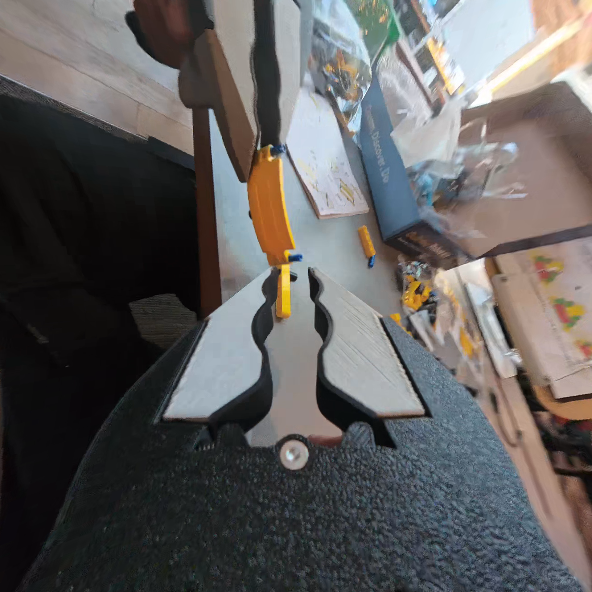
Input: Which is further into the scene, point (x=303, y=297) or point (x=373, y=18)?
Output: point (x=373, y=18)
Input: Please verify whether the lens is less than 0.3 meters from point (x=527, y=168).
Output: no
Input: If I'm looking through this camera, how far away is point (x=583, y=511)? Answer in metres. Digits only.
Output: 2.952
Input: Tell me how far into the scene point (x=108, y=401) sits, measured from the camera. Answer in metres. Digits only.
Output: 0.167
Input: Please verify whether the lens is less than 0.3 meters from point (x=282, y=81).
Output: yes
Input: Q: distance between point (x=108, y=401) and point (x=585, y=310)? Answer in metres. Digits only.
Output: 0.708
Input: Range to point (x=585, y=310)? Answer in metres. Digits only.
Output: 0.449
